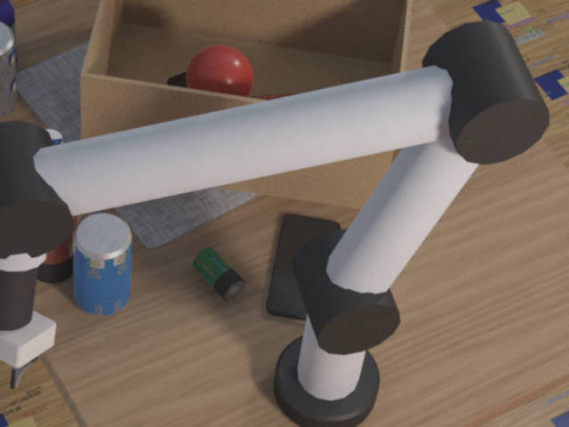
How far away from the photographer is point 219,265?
1.975 m

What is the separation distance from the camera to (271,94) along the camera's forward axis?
2137 millimetres

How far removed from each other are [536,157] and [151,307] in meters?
0.558

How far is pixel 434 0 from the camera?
340.5 centimetres

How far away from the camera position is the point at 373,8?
2.164 metres

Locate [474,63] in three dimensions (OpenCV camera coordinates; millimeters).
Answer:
(174, -137, 1521)

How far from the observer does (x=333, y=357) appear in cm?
180.3

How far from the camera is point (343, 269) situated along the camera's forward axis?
1.706 meters

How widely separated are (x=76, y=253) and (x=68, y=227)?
0.979 feet

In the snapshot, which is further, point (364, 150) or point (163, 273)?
point (163, 273)

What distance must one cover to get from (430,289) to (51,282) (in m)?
0.459

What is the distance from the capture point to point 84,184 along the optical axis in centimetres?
155.7

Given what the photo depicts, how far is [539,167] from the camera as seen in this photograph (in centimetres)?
215.8

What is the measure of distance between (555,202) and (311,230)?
32.4 cm

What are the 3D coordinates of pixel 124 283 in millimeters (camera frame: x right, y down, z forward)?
(-186, 81, 1920)

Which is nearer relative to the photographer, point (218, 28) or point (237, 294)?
point (237, 294)
